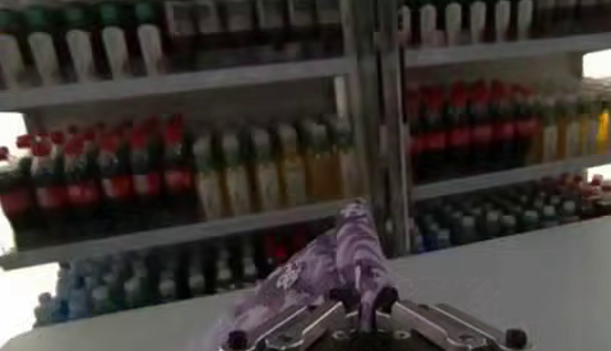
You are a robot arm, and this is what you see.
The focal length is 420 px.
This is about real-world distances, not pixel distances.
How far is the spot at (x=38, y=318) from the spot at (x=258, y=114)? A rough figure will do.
~81 cm

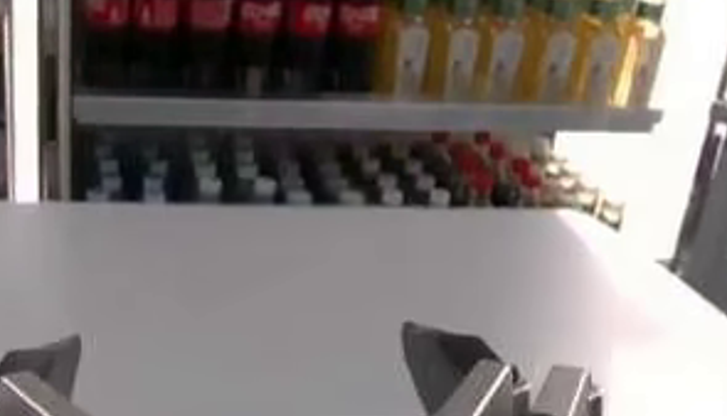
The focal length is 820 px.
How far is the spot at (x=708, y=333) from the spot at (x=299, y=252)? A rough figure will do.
~26 cm

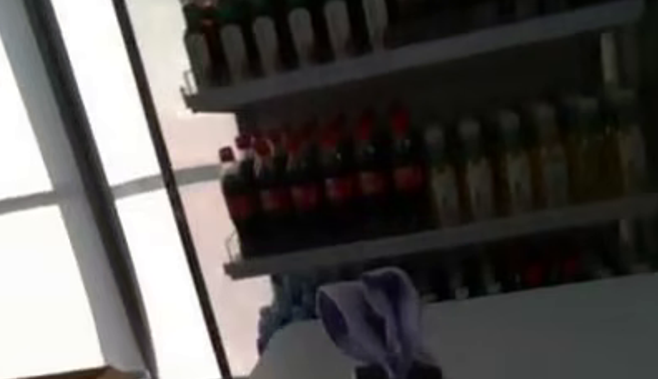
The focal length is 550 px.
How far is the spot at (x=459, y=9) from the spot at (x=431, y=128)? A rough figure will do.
~23 cm

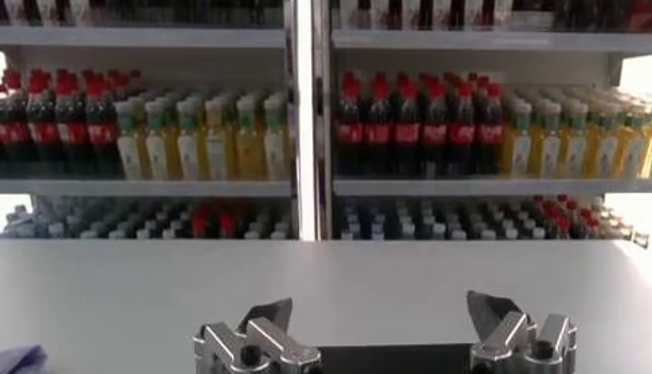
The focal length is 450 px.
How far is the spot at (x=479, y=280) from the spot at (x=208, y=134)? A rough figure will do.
~83 cm

